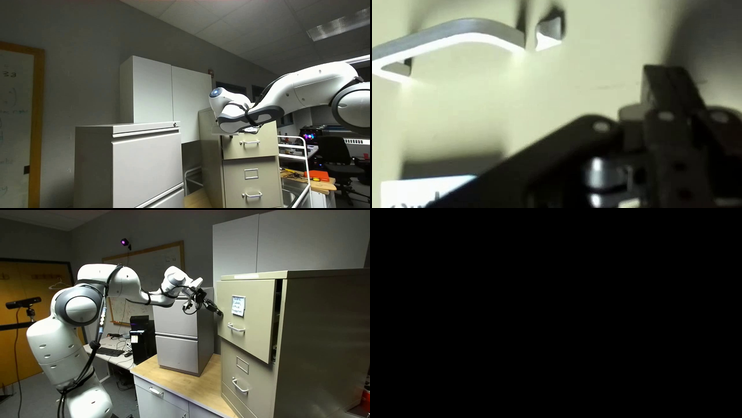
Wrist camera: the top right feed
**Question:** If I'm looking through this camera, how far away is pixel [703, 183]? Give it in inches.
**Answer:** Depth: 3.7 inches.

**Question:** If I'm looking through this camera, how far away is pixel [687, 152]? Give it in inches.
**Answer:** Depth: 4.0 inches.

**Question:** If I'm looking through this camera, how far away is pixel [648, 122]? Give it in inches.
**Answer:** Depth: 4.9 inches.

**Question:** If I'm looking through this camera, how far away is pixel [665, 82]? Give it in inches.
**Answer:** Depth: 5.9 inches.

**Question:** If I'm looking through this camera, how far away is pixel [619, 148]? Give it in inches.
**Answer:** Depth: 4.8 inches.

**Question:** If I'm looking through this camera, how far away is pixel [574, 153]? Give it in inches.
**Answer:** Depth: 4.3 inches.

